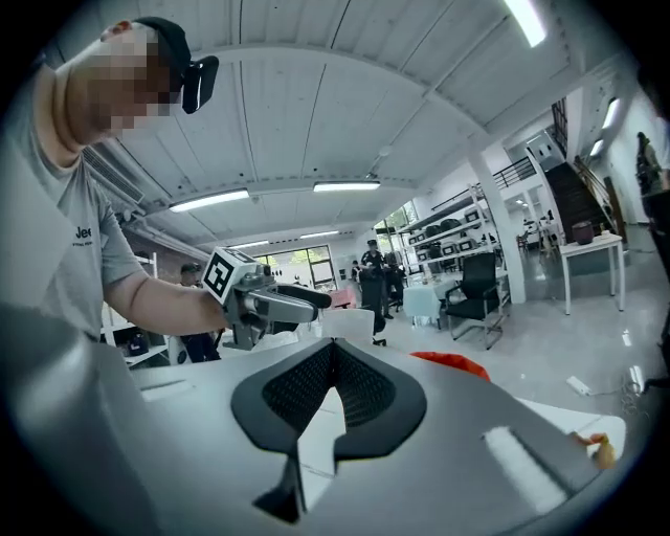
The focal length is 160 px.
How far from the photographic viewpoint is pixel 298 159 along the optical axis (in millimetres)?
2106

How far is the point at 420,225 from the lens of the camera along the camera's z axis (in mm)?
3136

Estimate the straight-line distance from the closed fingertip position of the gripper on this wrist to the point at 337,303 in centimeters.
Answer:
318.6

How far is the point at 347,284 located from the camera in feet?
16.066

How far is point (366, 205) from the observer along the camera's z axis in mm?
4267

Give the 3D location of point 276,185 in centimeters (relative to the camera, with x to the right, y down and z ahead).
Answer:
(-98.0, -122.4, 241.0)

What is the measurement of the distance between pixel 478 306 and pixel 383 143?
8.376 ft

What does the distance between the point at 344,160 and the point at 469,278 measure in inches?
98.71

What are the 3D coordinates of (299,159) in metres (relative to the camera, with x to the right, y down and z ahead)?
(-0.539, -1.497, 2.120)

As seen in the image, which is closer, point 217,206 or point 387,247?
point 217,206

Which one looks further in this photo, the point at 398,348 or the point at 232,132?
the point at 398,348

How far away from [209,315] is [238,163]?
245.1 cm

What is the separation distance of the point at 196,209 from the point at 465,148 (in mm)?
5189

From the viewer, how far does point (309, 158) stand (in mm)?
2146

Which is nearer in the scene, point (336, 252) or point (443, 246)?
point (443, 246)

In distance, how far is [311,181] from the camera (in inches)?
102.62

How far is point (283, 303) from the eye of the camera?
0.189 metres

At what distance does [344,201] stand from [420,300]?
110.38 inches

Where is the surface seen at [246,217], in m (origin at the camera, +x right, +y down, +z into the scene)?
(-2.109, -0.995, 3.390)

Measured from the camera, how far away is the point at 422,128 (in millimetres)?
1755

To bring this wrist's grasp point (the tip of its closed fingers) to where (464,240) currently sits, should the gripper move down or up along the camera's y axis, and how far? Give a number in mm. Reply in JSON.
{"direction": "up", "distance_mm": 382}

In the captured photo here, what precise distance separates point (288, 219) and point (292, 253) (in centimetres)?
126.0

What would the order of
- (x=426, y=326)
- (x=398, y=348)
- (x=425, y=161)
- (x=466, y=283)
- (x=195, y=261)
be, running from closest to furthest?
1. (x=466, y=283)
2. (x=398, y=348)
3. (x=426, y=326)
4. (x=425, y=161)
5. (x=195, y=261)

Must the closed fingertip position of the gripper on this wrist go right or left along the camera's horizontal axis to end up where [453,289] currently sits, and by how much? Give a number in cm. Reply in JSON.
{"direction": "right", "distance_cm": 148.7}

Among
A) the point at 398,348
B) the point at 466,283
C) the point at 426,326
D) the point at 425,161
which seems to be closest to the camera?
the point at 466,283

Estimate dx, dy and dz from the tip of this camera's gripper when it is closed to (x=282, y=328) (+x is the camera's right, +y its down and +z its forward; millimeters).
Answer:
(-85, 66, 146)

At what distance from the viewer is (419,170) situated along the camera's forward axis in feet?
9.528
